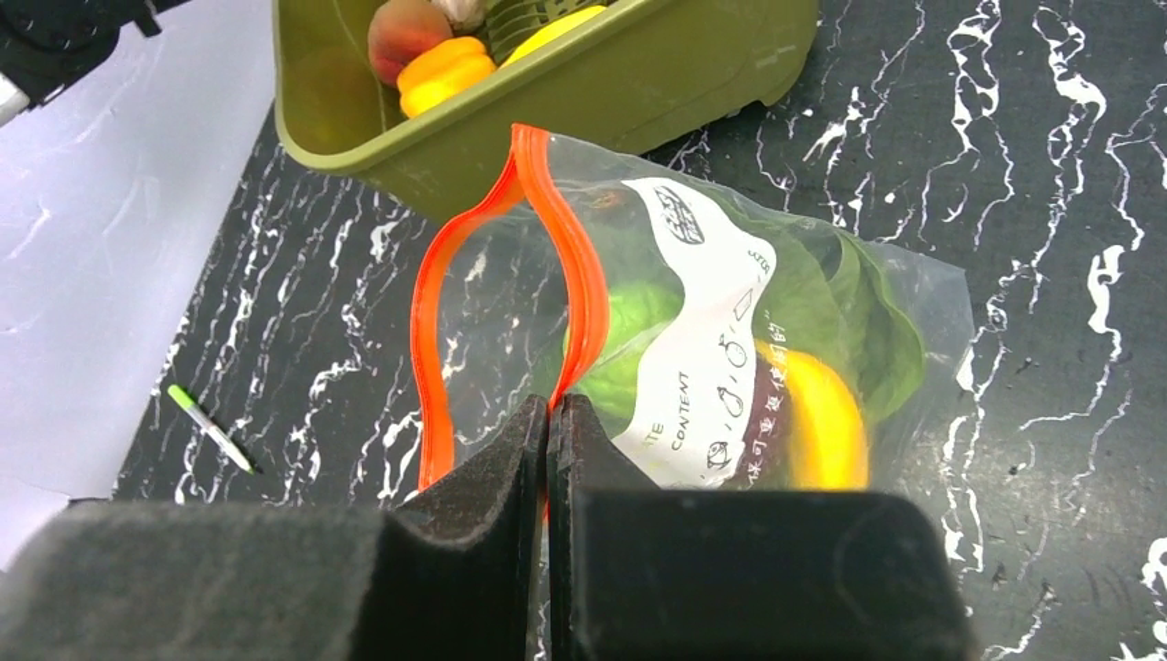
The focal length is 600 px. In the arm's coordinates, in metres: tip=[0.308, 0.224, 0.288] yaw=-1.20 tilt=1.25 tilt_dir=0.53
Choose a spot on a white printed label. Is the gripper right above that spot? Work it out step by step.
White printed label: at (683, 441)
Spot straight below the gripper: (749, 488)
Error right in the image ≈ 0.023 m (as if seen from straight overhead; perspective puts the point's pixel left of the landing spot)
Error up in the image ≈ -0.007 m (as if seen from straight overhead; perspective puts the point's pixel above the landing spot)
Image right, in the arm's axes = (cos(yaw), sin(yaw)) = (cos(-1.20), sin(-1.20)) = (0.362, -0.932)
Image up, in the arm's axes = (-sin(yaw), cos(yaw)) = (0.932, 0.362)
Move = error right * image right + error up * image up = 0.023 * (0.362, -0.932) + (-0.007) * (0.932, 0.362) = (0.002, -0.024) m
Target = tip + move = (0.308, 0.224) + (0.002, -0.024) = (0.310, 0.200) m
Distance to move = sqrt(0.002^2 + (-0.024)^2) = 0.024 m
Lined up (within 0.02 m)? 0.024 >= 0.02, so no
